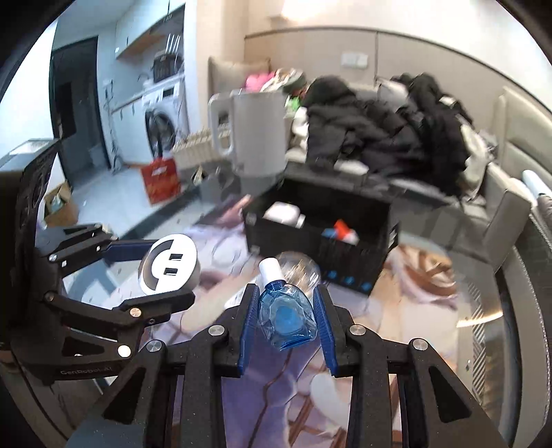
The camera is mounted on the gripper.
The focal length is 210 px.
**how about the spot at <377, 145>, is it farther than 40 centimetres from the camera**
Yes

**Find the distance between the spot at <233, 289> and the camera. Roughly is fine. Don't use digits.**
Twenty-four centimetres

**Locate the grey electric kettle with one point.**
<255, 134>

